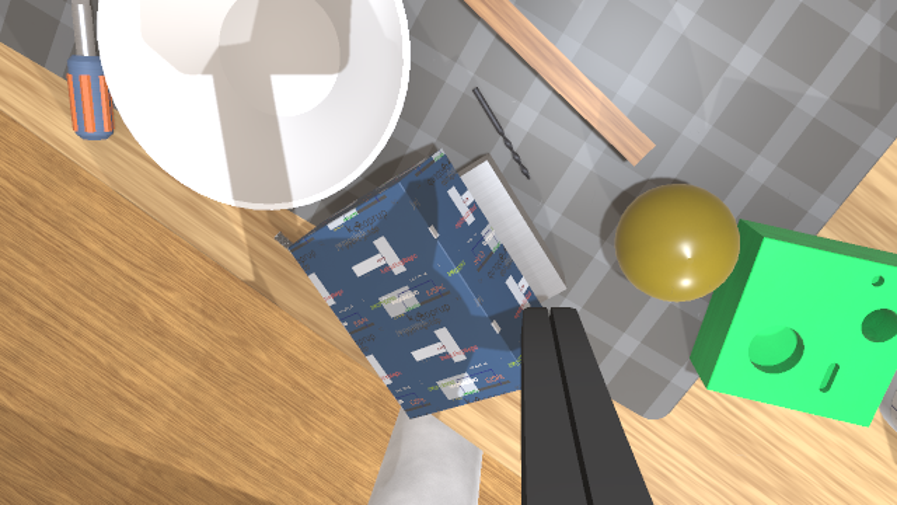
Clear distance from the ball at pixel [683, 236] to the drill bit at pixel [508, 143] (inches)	2.1 in
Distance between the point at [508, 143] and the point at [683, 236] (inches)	4.2 in
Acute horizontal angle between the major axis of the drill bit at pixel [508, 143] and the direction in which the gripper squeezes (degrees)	57 deg
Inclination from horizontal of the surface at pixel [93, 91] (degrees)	52 deg
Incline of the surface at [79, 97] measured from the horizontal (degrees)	6 deg
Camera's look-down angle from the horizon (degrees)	72 deg
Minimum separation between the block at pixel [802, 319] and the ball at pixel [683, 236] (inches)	0.3 in
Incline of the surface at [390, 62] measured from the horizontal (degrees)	45 deg
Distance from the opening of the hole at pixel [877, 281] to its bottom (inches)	0.2 in
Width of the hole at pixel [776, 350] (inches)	1.1 in
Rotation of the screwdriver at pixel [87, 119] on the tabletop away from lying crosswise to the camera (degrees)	86 deg
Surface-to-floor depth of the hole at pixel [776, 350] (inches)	0.4 in
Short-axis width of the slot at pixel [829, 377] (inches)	0.2 in
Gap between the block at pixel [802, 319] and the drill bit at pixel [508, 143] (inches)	4.6 in
